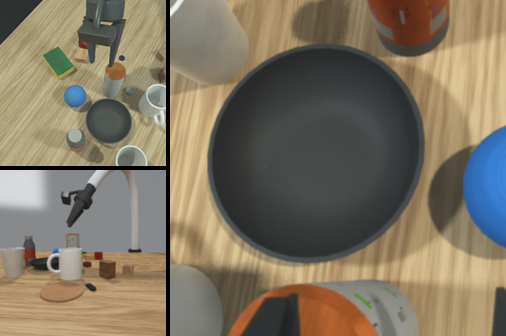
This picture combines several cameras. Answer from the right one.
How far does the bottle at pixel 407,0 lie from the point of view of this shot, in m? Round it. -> I'd say 0.23 m.
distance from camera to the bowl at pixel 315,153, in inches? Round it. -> Approximately 11 in.
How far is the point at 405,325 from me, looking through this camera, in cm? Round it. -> I'd estimate 19 cm.
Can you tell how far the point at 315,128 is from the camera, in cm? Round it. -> About 29 cm from the camera.
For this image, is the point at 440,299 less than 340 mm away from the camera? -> yes
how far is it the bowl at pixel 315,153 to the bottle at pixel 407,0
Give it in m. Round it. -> About 0.11 m, straight-line.
